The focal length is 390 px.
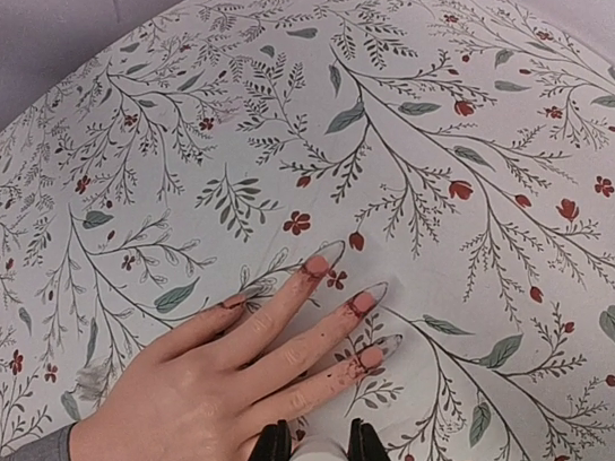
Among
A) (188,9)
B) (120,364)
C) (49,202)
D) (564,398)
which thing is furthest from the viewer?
(188,9)

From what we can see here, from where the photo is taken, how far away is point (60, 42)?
0.427 metres

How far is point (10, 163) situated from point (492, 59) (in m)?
0.514

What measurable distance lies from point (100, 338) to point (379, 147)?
231 mm

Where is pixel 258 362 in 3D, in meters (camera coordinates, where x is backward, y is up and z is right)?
(-0.180, -0.064, -0.024)

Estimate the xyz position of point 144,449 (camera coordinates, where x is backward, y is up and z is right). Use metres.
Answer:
(-0.160, -0.109, -0.083)

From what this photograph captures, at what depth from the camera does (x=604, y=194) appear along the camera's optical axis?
20.5cm

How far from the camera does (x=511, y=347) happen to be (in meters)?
0.179

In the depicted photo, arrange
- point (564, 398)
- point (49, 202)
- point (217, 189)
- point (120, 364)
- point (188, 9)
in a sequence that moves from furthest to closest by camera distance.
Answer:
point (188, 9)
point (49, 202)
point (217, 189)
point (120, 364)
point (564, 398)

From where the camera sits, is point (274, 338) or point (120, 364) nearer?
point (274, 338)

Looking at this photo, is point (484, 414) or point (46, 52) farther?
point (46, 52)

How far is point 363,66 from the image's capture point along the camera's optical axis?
11.76 inches

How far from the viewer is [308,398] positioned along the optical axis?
0.172m

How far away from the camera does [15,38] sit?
379 millimetres

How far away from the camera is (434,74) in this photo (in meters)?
0.281

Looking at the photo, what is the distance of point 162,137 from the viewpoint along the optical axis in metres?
0.305

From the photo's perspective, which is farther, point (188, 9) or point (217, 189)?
point (188, 9)

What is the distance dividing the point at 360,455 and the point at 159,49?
43.9 cm

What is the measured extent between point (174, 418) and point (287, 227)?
0.131 m

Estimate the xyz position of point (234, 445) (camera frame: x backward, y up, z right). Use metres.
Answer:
(-0.164, -0.104, -0.036)

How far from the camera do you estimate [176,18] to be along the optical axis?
0.412m

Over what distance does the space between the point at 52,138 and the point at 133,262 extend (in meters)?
0.226

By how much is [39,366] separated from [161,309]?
11.9 centimetres
